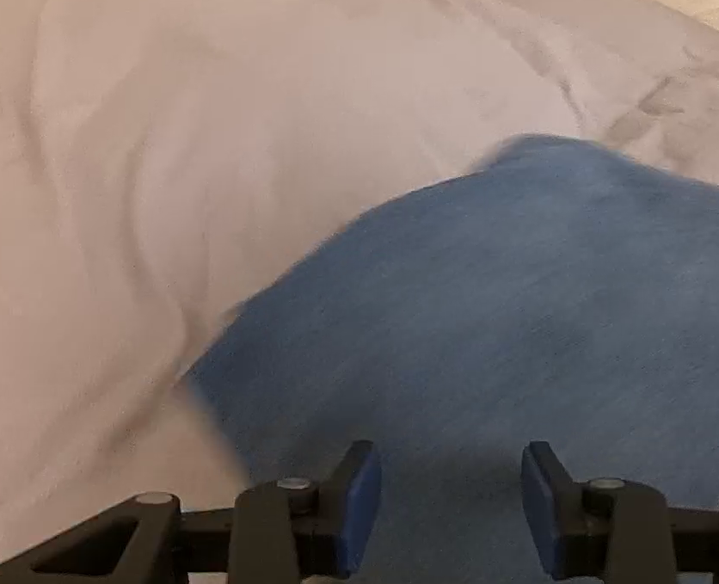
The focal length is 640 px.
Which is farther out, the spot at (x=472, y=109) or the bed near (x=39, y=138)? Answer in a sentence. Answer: Of the spot at (x=472, y=109) and the bed near (x=39, y=138), the one sitting further away is the spot at (x=472, y=109).
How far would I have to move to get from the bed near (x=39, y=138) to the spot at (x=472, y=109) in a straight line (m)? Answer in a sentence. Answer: Going straight from the bed near (x=39, y=138) to the spot at (x=472, y=109) covers 0.345 metres.
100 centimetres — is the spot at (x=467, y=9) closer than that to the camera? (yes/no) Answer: yes
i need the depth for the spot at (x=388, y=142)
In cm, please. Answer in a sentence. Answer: From the viewpoint of this photo, the spot at (x=388, y=142) is 45.2 centimetres away.
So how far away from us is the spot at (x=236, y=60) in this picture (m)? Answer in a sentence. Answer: Relative to the camera, the spot at (x=236, y=60) sits at a depth of 0.503 metres.
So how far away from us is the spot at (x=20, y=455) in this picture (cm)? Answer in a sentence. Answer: Looking through the camera, the spot at (x=20, y=455) is about 26.1 centimetres away.
